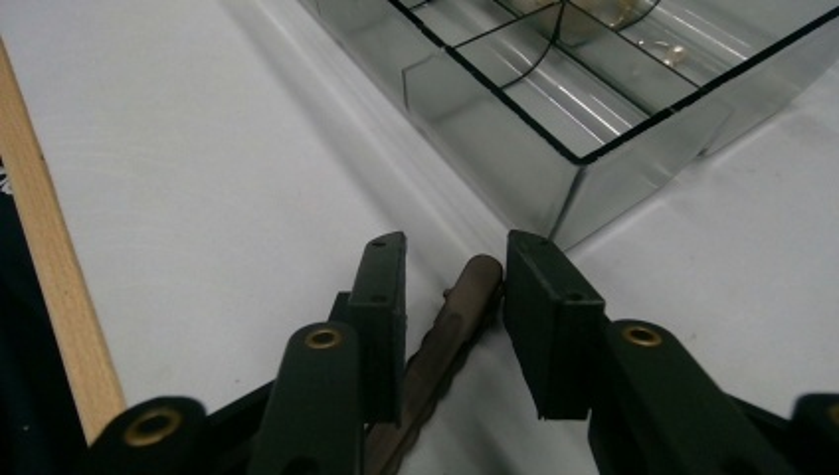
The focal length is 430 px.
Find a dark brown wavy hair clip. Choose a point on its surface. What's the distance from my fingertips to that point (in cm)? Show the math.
Where the fingertips would meet: at (452, 262), depth ≈ 11.2 cm
Dark brown wavy hair clip: at (450, 343), depth ≈ 10.2 cm
Forward = object depth - fingertip depth = 10.2 - 11.2 = -1.0 cm
Right of the fingertips ≈ -0.1 cm
Down from the fingertips ≈ 1.8 cm
Straight-line distance = √(forward² + right² + down²) = √((-1.0)² + (-0.1)² + 1.8²) = 2.1 cm
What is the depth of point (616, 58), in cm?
13.0
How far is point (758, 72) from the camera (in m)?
0.093
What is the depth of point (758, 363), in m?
0.102
